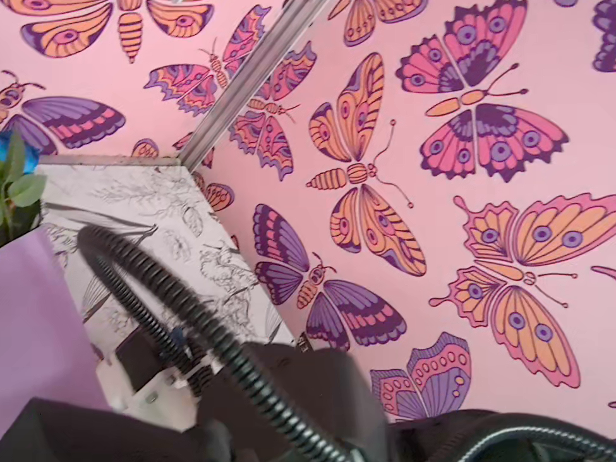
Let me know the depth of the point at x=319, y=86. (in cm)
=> Looks like 74.2 cm.
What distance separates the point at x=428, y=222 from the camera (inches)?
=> Maybe 27.3 in.
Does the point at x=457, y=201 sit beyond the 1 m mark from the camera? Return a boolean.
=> false
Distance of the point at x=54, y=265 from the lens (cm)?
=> 40.7 cm or so.
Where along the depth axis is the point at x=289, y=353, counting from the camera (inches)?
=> It's about 7.8 in away.
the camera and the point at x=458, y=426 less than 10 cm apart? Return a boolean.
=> false
